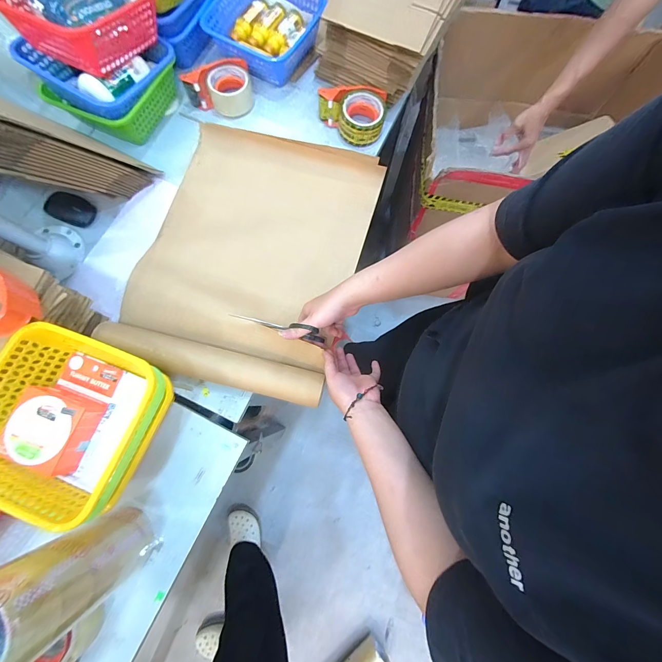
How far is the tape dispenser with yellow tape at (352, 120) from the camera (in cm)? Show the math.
Endpoints: (318, 116), (385, 116)
Actual size ≈ 14.6 cm
Size in the image = 385 - 318 = 67 px
Focal length ≈ 310 px
Depth = focal length × actual size / size in the image = 310 × 14.6 / 67 = 67.6 cm
